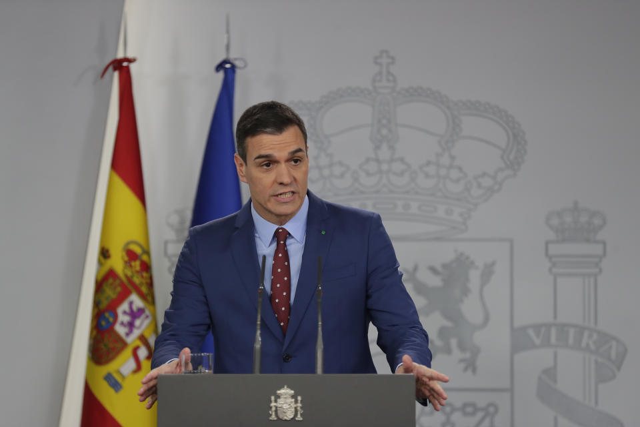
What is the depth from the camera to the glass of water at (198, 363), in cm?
748.3
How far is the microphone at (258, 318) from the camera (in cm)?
750.9
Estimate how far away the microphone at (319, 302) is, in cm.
750.9
